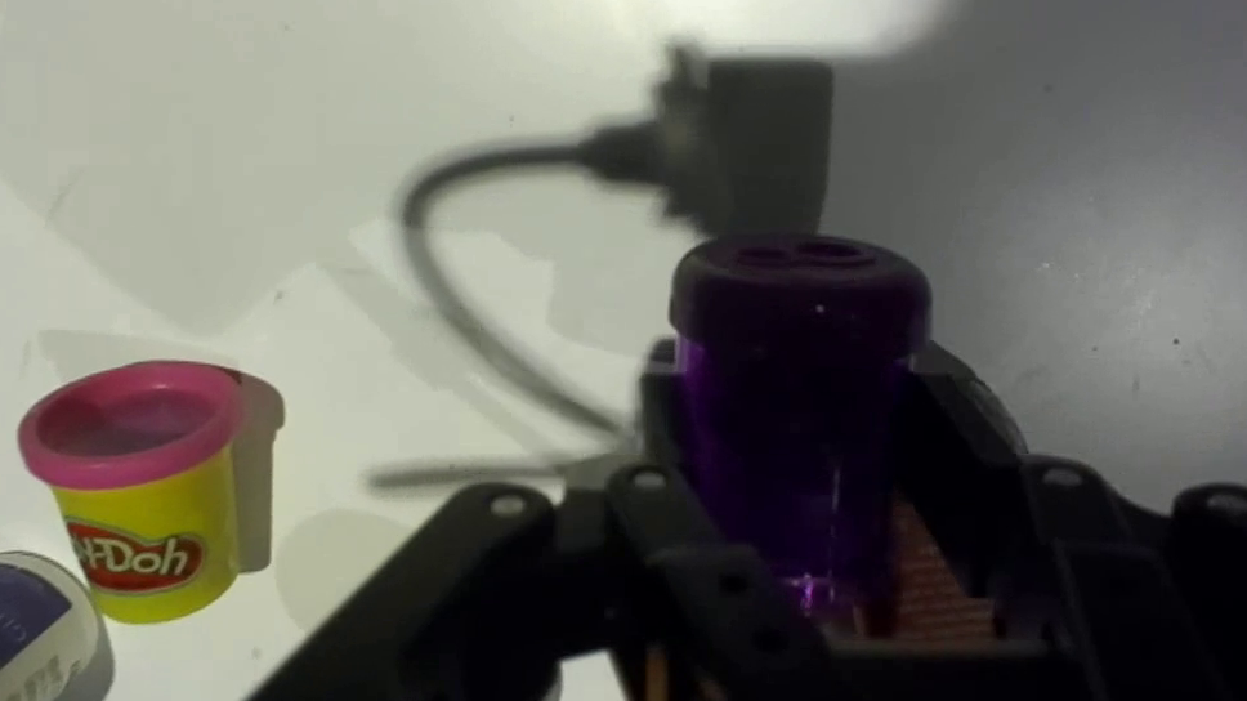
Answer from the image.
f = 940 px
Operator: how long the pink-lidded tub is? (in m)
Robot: roughly 0.067 m
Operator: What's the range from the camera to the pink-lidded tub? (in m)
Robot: roughly 0.228 m
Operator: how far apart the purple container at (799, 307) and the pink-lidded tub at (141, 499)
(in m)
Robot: roughly 0.171 m
